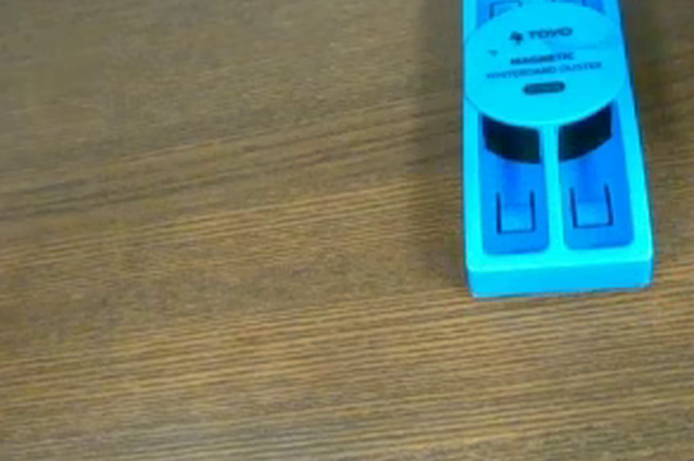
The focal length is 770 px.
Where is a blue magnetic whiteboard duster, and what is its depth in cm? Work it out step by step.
Location: (557, 191)
Edge pixels: (468, 123), (636, 110)
Apparent size = sqrt((636 - 468)^2 + (123 - 110)^2) = 169 px
True size ≈ 5.0 cm
Distance from the camera = focal length * true size / apparent size = 770 * 5.0 / 169 = 22.8 cm
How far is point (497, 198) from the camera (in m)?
0.23
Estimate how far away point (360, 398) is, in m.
0.22
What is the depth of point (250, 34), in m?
0.31
